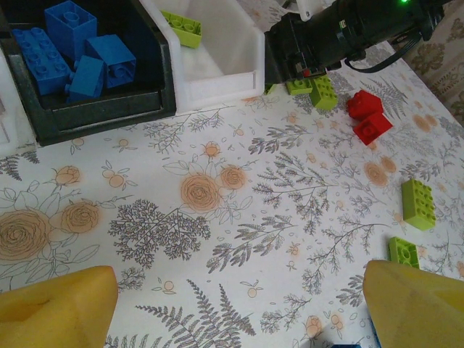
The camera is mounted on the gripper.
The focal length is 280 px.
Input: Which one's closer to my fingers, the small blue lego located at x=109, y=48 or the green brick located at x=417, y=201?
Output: small blue lego
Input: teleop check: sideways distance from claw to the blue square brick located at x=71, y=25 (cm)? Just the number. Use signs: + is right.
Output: -16.0
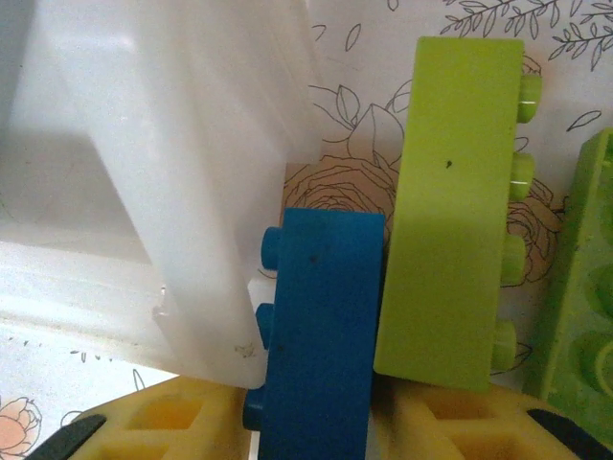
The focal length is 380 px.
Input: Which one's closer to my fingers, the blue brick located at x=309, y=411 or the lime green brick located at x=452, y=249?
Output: blue brick
